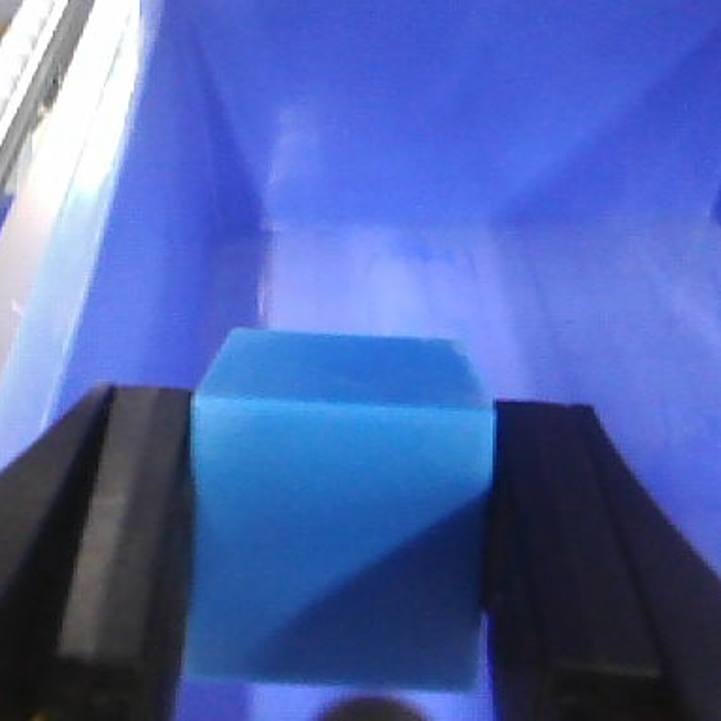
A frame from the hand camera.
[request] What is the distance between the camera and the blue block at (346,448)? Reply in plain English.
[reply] The z-distance from the camera to the blue block at (346,448) is 10.3 cm.
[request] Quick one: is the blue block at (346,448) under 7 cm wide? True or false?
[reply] true
